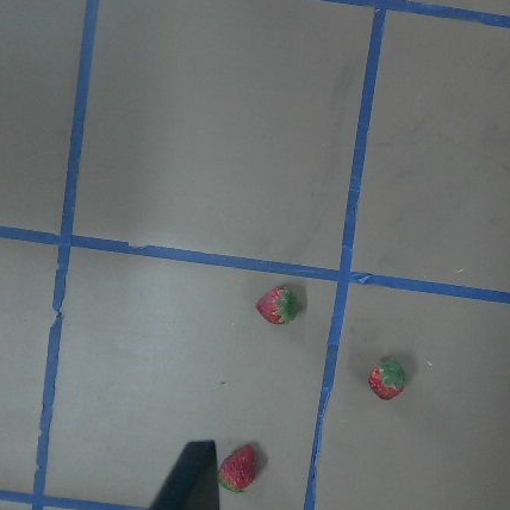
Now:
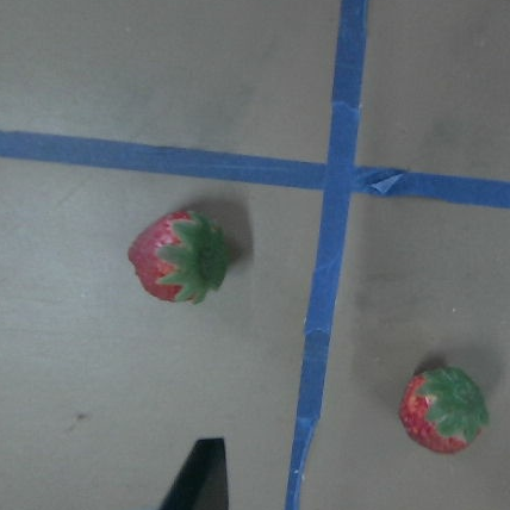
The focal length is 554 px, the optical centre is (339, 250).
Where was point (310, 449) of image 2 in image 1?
[327, 403]
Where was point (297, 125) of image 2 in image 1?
[327, 254]
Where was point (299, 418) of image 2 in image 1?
[323, 387]
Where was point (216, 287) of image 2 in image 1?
[292, 319]
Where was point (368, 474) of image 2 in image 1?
[355, 418]
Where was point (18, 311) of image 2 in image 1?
[203, 330]
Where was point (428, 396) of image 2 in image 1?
[380, 369]
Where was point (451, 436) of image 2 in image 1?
[389, 386]
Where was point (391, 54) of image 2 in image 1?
[365, 228]
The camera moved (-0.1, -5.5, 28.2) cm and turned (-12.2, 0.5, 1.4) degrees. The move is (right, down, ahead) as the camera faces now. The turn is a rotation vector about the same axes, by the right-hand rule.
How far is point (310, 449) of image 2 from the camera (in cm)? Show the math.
In image 1: (327, 403)
Lens distortion: small
Without the rotation = (327, 403) rotated by (12.2, -0.5, -1.4) degrees = (325, 282)
Disparity in y = 282 - 449 = -167 px
Pixels from centre = 282 - 250 = 32 px
Depth = (focal length * move down - pixels from centre * move ahead) / disparity = (554 * (-5.5) - 32 * 28.2) / (-167) = (-3047 - 902.4) / (-167) = -3949.4 / (-167) = 23.6 cm
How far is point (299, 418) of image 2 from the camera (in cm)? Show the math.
In image 1: (323, 387)
Lens distortion: small
Without the rotation = (323, 387) rotated by (12.2, -0.5, -1.4) degrees = (321, 267)
Disparity in y = 267 - 418 = -151 px
Pixels from centre = 267 - 250 = 17 px
Depth = (focal length * move down - pixels from centre * move ahead) / disparity = (554 * (-5.5) - 17 * 28.2) / (-151) = (-3047 - 479.4) / (-151) = -3526.4 / (-151) = 23.4 cm
